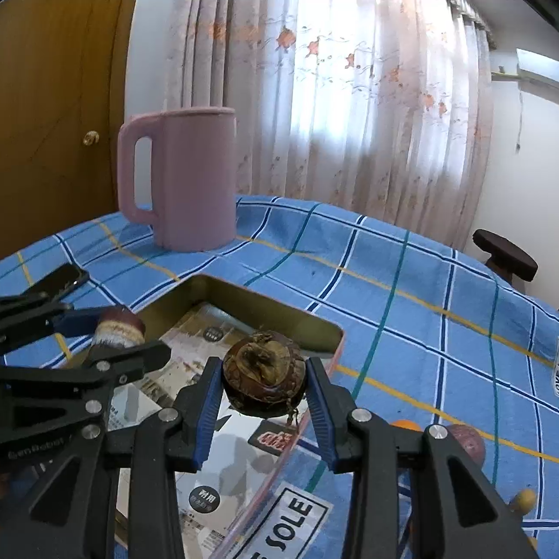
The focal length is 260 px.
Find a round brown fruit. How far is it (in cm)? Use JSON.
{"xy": [263, 374], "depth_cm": 10.4}
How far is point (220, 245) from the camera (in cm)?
40.0
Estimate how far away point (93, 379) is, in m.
0.095
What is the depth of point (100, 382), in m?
0.096
